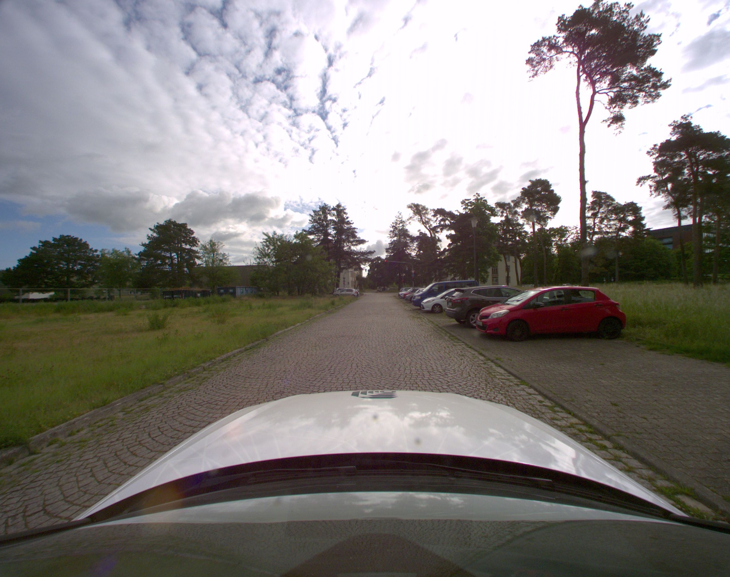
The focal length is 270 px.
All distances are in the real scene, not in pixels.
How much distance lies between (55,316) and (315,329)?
1901 cm

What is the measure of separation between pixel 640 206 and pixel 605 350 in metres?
70.7

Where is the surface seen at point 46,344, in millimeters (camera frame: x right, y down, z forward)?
(-10077, 1759, 8517)

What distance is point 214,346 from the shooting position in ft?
23.5

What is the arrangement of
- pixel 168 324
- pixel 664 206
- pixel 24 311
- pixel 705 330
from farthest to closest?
pixel 664 206, pixel 24 311, pixel 168 324, pixel 705 330

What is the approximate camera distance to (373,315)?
15.3m

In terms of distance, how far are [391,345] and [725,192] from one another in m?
53.1

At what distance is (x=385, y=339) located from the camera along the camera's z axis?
8025mm

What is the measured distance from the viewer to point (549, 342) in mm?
7233

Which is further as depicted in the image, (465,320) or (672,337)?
(465,320)

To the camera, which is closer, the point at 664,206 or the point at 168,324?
the point at 168,324

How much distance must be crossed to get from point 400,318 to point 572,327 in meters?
7.43

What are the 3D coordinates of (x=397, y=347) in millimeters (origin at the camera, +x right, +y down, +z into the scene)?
(691, 1512, 6901)

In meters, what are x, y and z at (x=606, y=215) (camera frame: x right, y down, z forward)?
(51.43, -15.43, 59.46)

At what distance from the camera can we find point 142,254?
190ft

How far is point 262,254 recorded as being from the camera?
3873 cm

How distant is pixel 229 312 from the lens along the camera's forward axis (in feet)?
52.8

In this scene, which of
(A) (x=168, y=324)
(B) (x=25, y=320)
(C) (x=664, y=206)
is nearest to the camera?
(A) (x=168, y=324)

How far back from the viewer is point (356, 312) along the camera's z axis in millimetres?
17200

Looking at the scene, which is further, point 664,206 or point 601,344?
point 664,206

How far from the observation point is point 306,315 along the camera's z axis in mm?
14752

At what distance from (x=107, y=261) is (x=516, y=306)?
88.7 m

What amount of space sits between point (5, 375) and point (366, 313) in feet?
42.7
